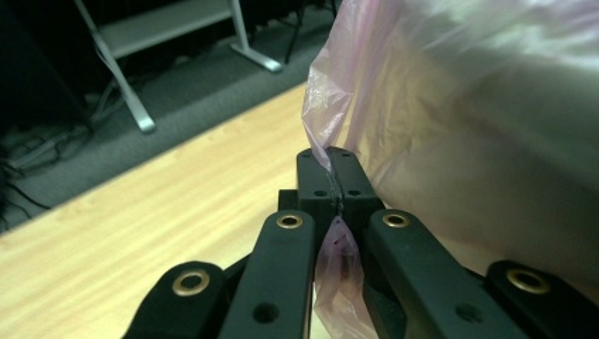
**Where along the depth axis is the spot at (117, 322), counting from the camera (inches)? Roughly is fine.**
around 8 inches

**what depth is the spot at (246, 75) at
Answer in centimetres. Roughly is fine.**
around 180 centimetres

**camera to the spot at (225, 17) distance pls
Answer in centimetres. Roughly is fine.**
around 198 centimetres

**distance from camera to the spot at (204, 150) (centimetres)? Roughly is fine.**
around 34 centimetres

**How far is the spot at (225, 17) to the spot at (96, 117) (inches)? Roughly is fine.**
around 39 inches

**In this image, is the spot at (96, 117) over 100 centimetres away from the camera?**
yes

